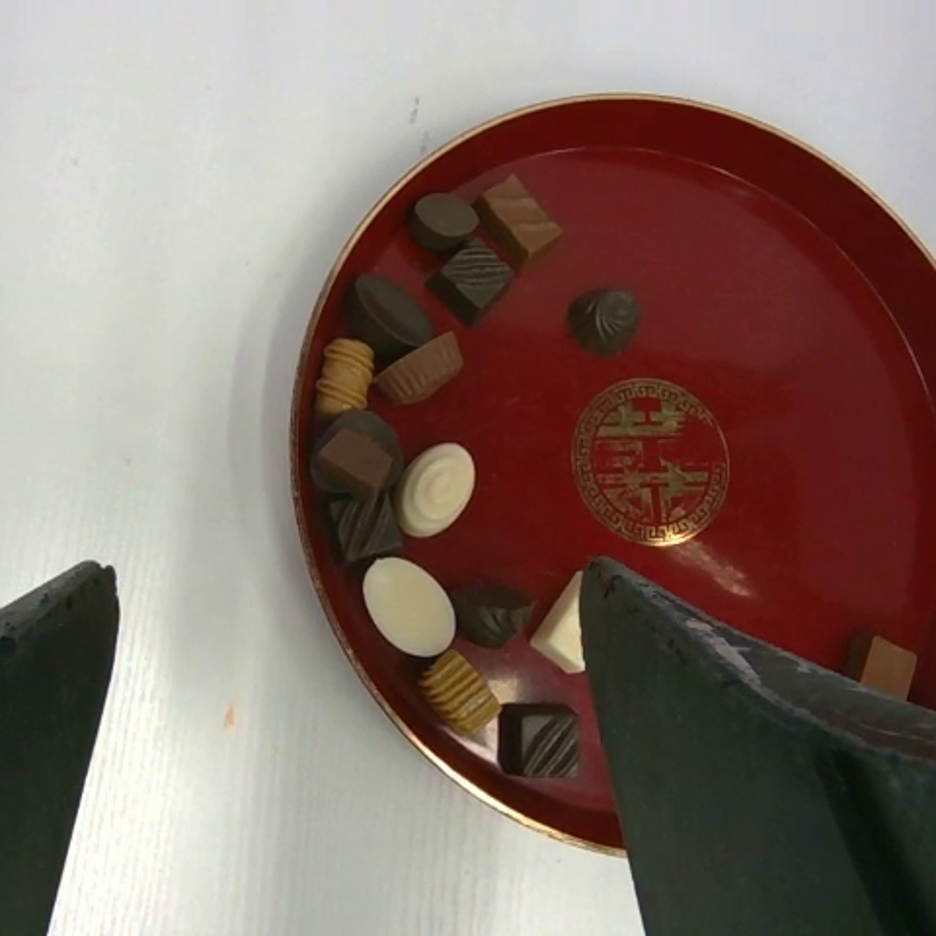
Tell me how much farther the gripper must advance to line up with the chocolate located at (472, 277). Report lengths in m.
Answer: Around 0.192 m forward.
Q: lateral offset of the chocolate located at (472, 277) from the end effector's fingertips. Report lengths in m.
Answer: Estimate: 0.050 m right.
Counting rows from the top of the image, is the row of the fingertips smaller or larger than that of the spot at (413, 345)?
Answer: The row number is larger for the fingertips.
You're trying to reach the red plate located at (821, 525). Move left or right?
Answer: Right!
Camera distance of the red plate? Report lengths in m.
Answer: It's 0.356 m away.
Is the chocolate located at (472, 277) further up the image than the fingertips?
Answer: Yes.
